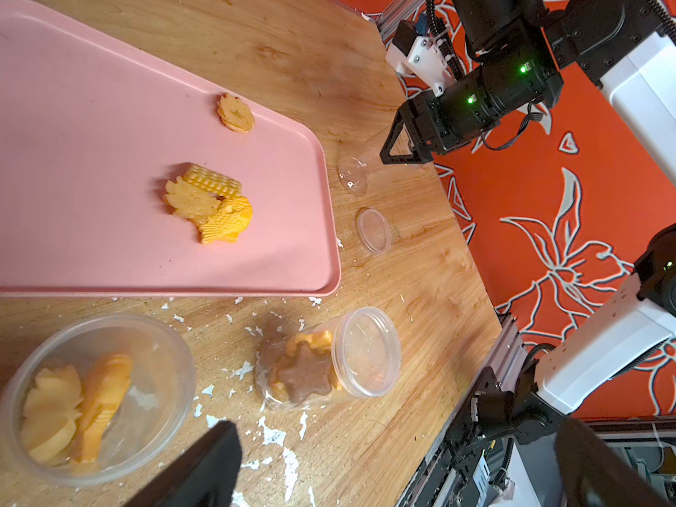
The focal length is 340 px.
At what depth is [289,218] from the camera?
1.358 ft

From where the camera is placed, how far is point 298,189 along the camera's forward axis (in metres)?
0.44

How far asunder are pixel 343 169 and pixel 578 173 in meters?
0.49

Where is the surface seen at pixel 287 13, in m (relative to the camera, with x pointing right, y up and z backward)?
(-0.076, 0.356, -0.546)

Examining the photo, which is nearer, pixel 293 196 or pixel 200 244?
pixel 200 244

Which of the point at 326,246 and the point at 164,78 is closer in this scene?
the point at 164,78

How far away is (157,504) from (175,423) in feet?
0.38

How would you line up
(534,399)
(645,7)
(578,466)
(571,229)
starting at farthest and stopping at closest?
(571,229)
(534,399)
(645,7)
(578,466)

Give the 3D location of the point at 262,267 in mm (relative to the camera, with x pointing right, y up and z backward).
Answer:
(-75, -13, -371)

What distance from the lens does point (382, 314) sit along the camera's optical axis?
0.28m

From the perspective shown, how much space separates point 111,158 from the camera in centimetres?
31.3

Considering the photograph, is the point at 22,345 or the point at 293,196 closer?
the point at 22,345

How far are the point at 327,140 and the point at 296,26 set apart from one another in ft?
0.63

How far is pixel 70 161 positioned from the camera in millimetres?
295

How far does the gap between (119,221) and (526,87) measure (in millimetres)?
387

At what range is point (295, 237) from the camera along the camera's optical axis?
0.41 m

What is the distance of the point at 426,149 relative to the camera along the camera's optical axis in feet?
1.32

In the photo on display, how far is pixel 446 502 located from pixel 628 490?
0.47 m

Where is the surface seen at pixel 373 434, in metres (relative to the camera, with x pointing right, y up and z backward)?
(0.044, -0.197, -0.395)

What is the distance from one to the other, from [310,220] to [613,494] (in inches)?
15.46

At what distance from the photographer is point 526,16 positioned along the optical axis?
293mm

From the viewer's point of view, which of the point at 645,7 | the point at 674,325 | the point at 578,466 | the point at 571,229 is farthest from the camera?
the point at 571,229

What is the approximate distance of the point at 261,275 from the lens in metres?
0.37
